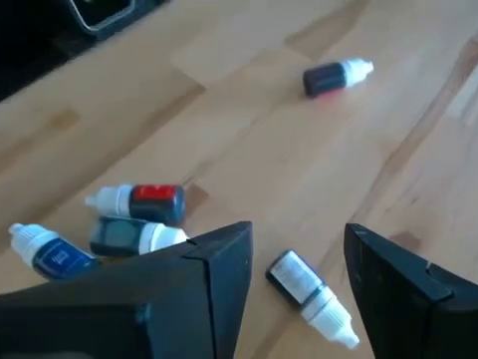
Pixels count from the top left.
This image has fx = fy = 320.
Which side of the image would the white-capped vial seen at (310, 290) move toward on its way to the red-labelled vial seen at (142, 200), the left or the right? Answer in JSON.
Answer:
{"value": "left"}
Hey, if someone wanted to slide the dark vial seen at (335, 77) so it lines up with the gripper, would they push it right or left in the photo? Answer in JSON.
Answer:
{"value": "left"}
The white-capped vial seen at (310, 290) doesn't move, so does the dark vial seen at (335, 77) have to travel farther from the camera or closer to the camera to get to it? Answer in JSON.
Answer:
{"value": "closer"}
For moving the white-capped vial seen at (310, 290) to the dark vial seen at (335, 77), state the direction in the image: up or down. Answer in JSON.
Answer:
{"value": "up"}
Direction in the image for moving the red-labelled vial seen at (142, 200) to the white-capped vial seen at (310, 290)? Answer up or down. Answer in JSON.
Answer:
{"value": "down"}
